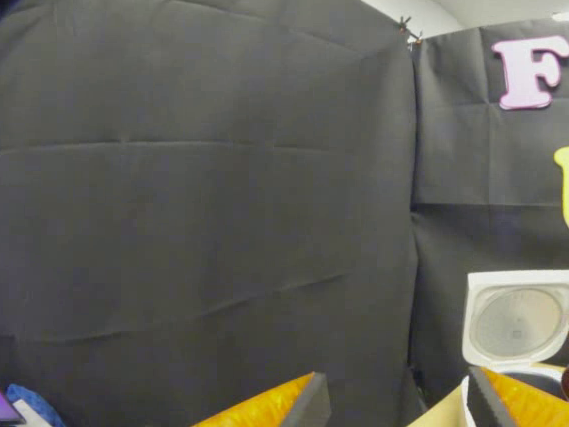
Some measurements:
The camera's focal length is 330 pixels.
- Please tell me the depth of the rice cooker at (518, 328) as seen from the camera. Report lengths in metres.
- Approximately 0.506 meters
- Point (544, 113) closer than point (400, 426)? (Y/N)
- Y
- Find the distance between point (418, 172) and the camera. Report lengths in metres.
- Approximately 1.117 meters
